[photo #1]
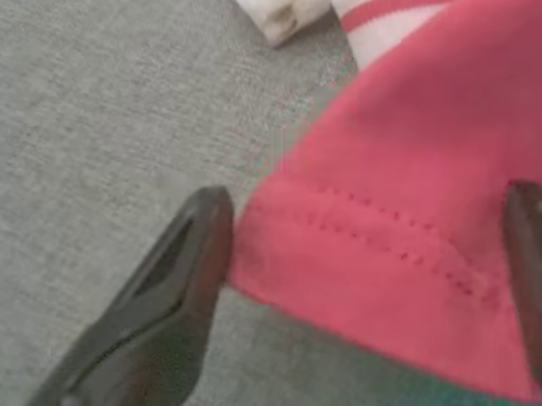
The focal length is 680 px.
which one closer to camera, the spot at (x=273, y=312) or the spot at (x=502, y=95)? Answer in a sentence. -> Between the spot at (x=502, y=95) and the spot at (x=273, y=312), the nearer to the camera turns out to be the spot at (x=502, y=95).
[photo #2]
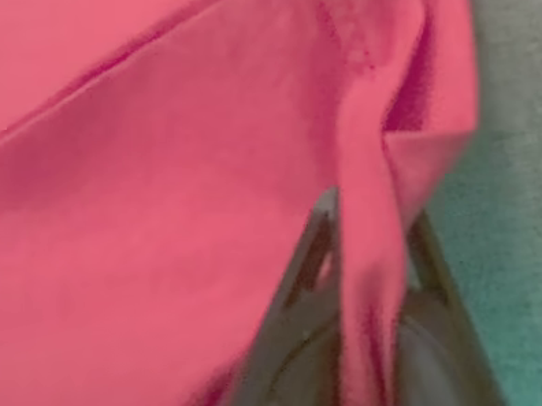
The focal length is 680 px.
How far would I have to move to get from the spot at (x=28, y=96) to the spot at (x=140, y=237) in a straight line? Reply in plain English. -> Straight-line distance, the spot at (x=28, y=96) to the spot at (x=140, y=237): 66 millimetres.
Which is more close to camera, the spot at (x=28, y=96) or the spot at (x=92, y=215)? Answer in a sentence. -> In the comparison between the spot at (x=28, y=96) and the spot at (x=92, y=215), the closer to the camera is the spot at (x=92, y=215).
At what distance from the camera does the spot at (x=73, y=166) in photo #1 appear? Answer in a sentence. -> The camera's distance to the spot at (x=73, y=166) in photo #1 comes out to 147 millimetres.
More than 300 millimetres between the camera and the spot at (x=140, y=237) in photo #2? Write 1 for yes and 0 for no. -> 0
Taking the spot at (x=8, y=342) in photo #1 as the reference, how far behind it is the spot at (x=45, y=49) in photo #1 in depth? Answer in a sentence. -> The extra depth of the spot at (x=45, y=49) in photo #1 over the spot at (x=8, y=342) in photo #1 is 36 millimetres.
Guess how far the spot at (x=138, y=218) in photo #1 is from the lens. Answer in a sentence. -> The distance between the lens and the spot at (x=138, y=218) in photo #1 is 136 millimetres.
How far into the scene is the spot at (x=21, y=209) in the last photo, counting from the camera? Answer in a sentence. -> From where the picture was taken, the spot at (x=21, y=209) in the last photo is about 146 millimetres away.
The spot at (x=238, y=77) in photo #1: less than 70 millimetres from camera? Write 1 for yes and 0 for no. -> 0
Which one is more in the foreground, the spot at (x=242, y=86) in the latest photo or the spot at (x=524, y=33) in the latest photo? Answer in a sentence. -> Looking at the spot at (x=242, y=86) in the latest photo and the spot at (x=524, y=33) in the latest photo, what sits nearer the lens is the spot at (x=242, y=86) in the latest photo.
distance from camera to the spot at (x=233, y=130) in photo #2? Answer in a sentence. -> The spot at (x=233, y=130) in photo #2 has a depth from the camera of 125 millimetres.
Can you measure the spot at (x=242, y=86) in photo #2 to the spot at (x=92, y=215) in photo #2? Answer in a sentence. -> The real-world distance between the spot at (x=242, y=86) in photo #2 and the spot at (x=92, y=215) in photo #2 is approximately 43 millimetres.
